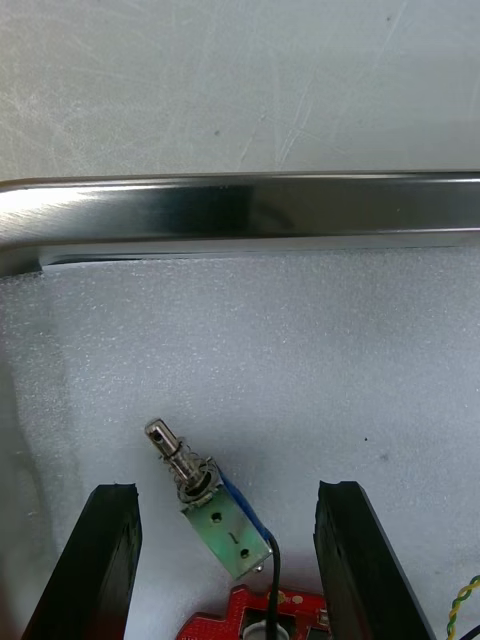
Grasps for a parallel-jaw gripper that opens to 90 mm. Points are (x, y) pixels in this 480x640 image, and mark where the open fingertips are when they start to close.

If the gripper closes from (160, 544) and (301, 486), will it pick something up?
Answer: Yes

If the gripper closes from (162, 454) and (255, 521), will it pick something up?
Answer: No

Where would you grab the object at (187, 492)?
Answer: [[158, 520], [263, 457]]

